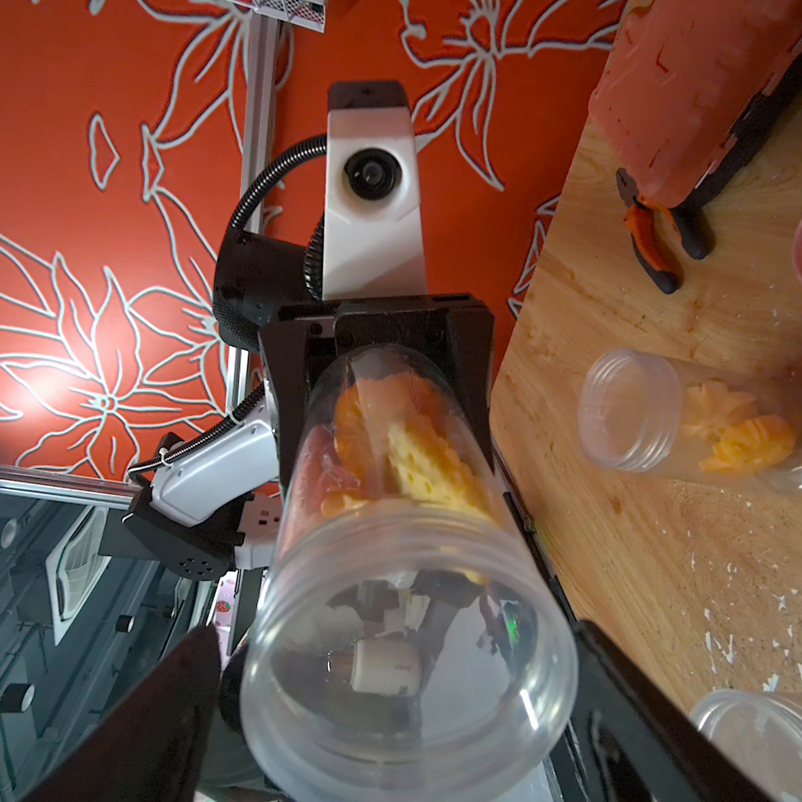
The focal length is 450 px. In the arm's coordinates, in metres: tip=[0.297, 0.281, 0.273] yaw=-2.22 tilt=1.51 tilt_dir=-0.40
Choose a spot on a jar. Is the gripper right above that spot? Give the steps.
Jar: at (672, 419)
Where the gripper would land: right of the image
Gap right in the image ~ -0.022 m
Gap up in the image ~ 0.124 m
Image right, in the arm's axes = (cos(yaw), sin(yaw)) = (cos(-2.22), sin(-2.22)) = (-0.605, -0.797)
Image up, in the arm's axes = (-sin(yaw), cos(yaw)) = (0.797, -0.605)
Move = gap right * image right + gap up * image up = -0.022 * (-0.605, -0.797) + 0.124 * (0.797, -0.605) = (0.112, -0.057) m
New position = tip + move = (0.297, 0.281) + (0.112, -0.057) = (0.409, 0.224) m
Distance to move = sqrt(0.112**2 + (-0.057)**2) = 0.126 m
Lined up (within 0.02 m)? 0.126 >= 0.02, so no
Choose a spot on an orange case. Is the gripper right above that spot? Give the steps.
Orange case: at (699, 54)
Where the gripper would land: right of the image
Gap right in the image ~ 0.111 m (measured in the arm's xy plane; from this camera angle, the point appears left of the landing spot)
Gap up in the image ~ 0.352 m
Image right, in the arm's axes = (cos(yaw), sin(yaw)) = (cos(-2.22), sin(-2.22)) = (-0.605, -0.797)
Image up, in the arm's axes = (-sin(yaw), cos(yaw)) = (0.797, -0.605)
Move = gap right * image right + gap up * image up = 0.111 * (-0.605, -0.797) + 0.352 * (0.797, -0.605) = (0.213, -0.301) m
New position = tip + move = (0.297, 0.281) + (0.213, -0.301) = (0.510, -0.020) m
Distance to move = sqrt(0.213**2 + (-0.301)**2) = 0.369 m
Lined up (within 0.02 m)? 0.369 >= 0.02, so no
